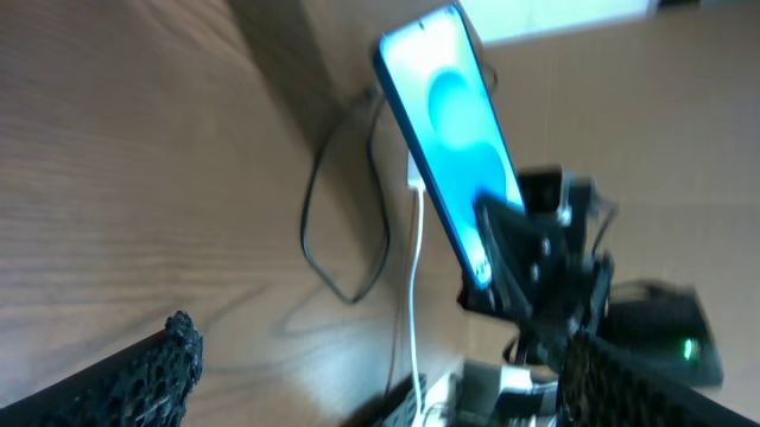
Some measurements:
Relative to the hand, does the phone at column 423, row 58 fall on the left or right?
Answer:
right
In the wrist cam view, is the phone at column 423, row 58 up or down from where the gripper points, and by how much (cm)?
Answer:
5.7 up
